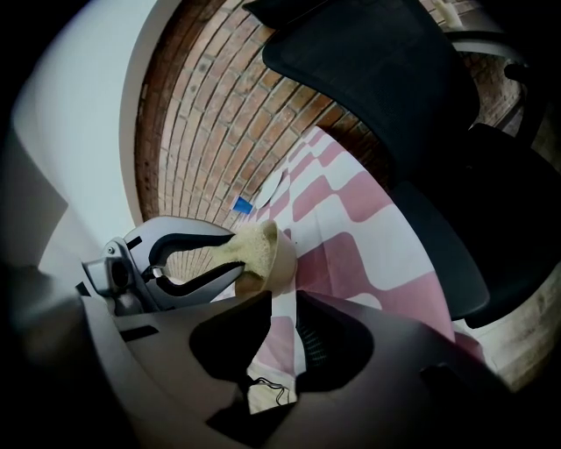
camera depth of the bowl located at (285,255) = 15 centimetres
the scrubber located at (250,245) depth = 14 centimetres
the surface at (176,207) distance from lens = 74 centimetres
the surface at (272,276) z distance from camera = 14 centimetres
